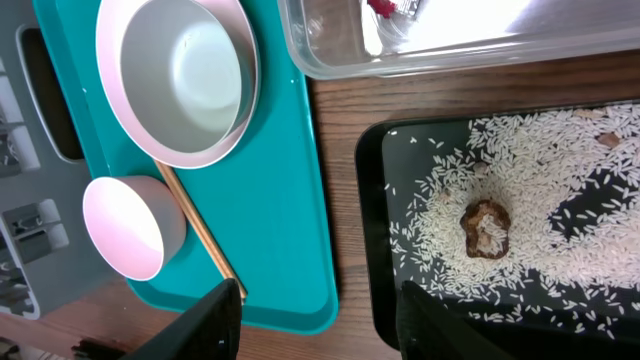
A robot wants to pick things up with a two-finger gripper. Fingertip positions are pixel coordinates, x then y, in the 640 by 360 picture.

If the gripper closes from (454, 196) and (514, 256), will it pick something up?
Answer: Yes

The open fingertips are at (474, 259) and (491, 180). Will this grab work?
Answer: Yes

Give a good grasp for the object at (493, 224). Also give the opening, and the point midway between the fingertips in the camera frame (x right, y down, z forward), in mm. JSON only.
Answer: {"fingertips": [[445, 219], [524, 224]], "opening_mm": 53, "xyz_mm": [122, 32, 238]}

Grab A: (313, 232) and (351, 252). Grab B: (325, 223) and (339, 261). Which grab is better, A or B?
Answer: A

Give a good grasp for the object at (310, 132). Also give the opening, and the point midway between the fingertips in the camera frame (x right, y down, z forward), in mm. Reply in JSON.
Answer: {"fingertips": [[314, 234], [349, 249]], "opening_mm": 35, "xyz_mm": [13, 58, 298]}

